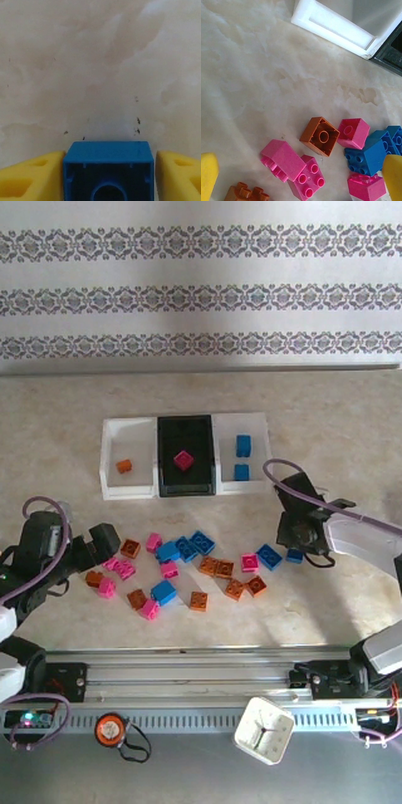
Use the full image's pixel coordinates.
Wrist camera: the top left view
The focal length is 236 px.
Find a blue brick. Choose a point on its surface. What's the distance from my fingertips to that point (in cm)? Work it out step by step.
Where the fingertips would meet: pixel (111, 162), depth: about 9.3 cm
Blue brick: pixel (108, 176), depth: about 8.3 cm
Forward = object depth - fingertip depth = 8.3 - 9.3 = -1.0 cm
Right of the fingertips: about -0.1 cm
Down from the fingertips: about 0.1 cm
Straight-line distance = sqrt(forward^2 + right^2 + down^2) = sqrt((-1.0)^2 + (-0.1)^2 + 0.1^2) = 1.0 cm
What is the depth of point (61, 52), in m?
0.101
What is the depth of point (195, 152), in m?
0.101
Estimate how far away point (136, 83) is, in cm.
10.1
